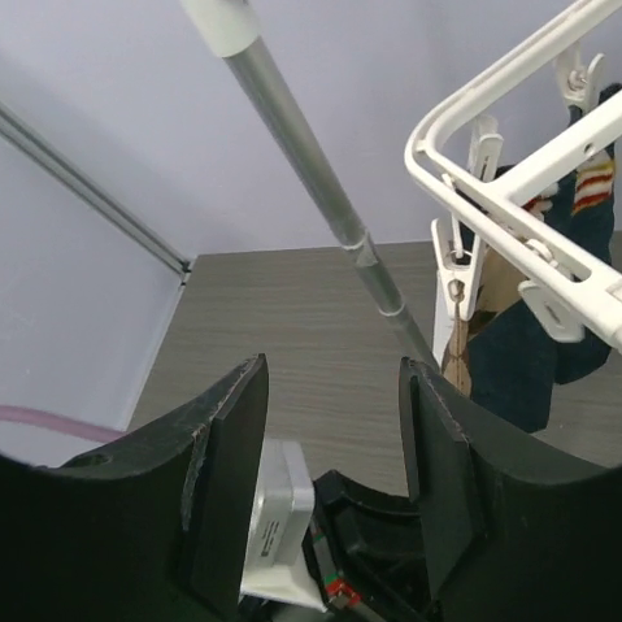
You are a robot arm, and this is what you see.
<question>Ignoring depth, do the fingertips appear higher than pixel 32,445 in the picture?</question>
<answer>Yes.</answer>
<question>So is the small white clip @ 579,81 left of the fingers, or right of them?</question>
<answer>The lateral correction needed for the small white clip @ 579,81 is to the right.</answer>
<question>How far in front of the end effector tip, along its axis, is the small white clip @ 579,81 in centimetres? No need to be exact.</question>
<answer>For the fingertips to be even with the small white clip @ 579,81, the arm must advance 19 cm.</answer>
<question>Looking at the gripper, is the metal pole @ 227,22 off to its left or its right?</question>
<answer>To bring the tool in line with the metal pole @ 227,22, nudge it left.</answer>
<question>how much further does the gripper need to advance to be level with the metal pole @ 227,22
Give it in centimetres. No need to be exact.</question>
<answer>Projected onto the approach axis, the distance from the fingertips to the metal pole @ 227,22 comes to 14 cm.</answer>
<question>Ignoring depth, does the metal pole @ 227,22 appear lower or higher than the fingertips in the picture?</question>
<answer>The metal pole @ 227,22 is higher in the picture.</answer>
